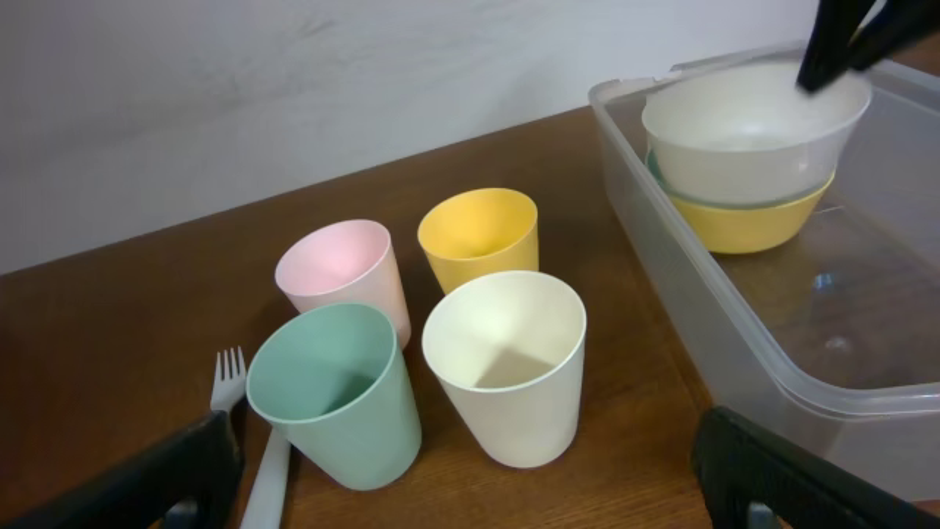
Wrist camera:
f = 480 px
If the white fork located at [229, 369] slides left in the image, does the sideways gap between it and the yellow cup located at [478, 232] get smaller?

No.

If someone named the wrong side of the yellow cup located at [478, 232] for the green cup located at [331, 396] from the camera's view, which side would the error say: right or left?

Right.

